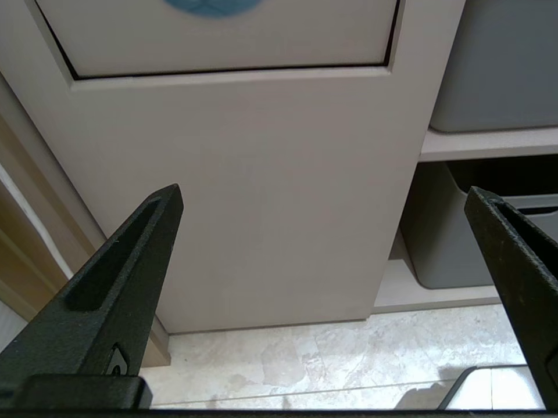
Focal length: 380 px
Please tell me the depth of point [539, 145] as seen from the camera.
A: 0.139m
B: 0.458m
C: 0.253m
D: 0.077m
B
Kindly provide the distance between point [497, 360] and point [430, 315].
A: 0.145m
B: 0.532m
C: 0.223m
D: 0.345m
A
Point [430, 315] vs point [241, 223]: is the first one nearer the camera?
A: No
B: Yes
A
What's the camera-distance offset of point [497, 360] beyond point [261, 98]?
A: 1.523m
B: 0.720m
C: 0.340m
C
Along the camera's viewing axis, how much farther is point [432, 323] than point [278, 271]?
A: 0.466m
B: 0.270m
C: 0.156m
C
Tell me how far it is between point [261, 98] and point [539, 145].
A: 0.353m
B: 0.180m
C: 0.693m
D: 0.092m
A
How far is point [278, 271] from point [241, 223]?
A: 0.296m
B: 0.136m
B
